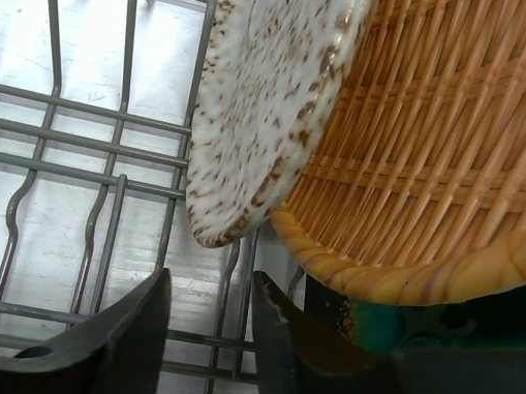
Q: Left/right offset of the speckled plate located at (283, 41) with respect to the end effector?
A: Right 0.8 inches
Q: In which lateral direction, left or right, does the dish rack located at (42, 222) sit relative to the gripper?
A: Left
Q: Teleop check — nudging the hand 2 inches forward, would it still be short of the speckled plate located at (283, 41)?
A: No
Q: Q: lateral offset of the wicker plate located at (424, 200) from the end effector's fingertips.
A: Right 2.1 inches
